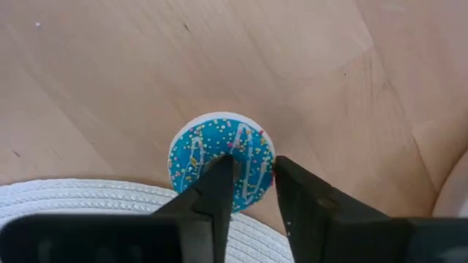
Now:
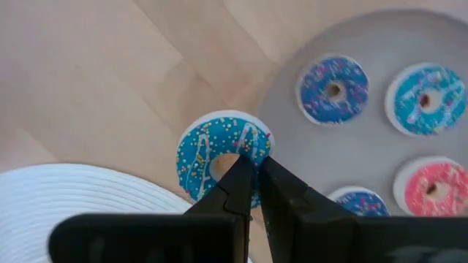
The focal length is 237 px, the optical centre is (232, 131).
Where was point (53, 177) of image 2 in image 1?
[102, 197]
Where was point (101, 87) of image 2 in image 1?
[217, 64]
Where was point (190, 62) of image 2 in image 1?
[379, 52]
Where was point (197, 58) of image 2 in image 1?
[392, 48]
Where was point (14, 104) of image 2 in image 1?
[43, 66]
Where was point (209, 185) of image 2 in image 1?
moved
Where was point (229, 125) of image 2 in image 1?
moved
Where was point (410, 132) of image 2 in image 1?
out of view
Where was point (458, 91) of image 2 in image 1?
out of view
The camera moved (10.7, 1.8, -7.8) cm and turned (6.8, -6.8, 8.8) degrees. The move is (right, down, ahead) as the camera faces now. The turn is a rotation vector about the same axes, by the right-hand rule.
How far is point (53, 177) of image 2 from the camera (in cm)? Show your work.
In image 1: (102, 197)
Lens distortion: small
With the camera's turn undone = (102, 197) rotated by (-6.8, 6.8, -8.8) degrees = (145, 241)
Shift in x = 145 - 53 = 92 px
Pixels from centre = 145 - 232 = -87 px
Depth = (focal length × move right - pixels from centre × move ahead) / shift = (237 × 10.7 - (-87) × (-7.8)) / 92 = (2535.9 - 678.6) / 92 = 1857.3 / 92 = 20.2 cm
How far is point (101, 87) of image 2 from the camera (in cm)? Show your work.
In image 1: (217, 64)
Lens distortion: small
With the camera's turn undone = (217, 64) rotated by (-6.8, 6.8, -8.8) degrees = (237, 94)
Shift in x = 237 - 101 = 136 px
Pixels from centre = 237 - 232 = 5 px
Depth = (focal length × move right - pixels from centre × move ahead) / shift = (237 × 10.7 - 5 × (-7.8)) / 136 = (2535.9 - (-39)) / 136 = 2574.9 / 136 = 18.9 cm
